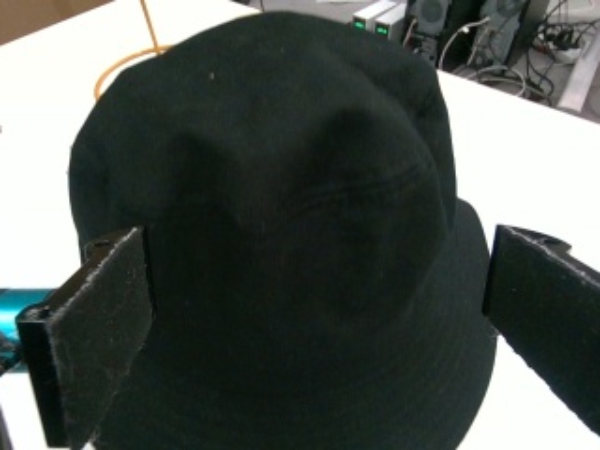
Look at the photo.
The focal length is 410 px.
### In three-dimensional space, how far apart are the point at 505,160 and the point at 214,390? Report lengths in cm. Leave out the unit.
30.3

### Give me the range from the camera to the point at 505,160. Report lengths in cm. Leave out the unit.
35.3

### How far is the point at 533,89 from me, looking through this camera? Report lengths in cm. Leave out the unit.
151.2

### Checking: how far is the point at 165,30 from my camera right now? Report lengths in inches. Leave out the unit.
21.5

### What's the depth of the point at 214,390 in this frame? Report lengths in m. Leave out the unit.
0.174

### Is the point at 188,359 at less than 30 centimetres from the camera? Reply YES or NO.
YES

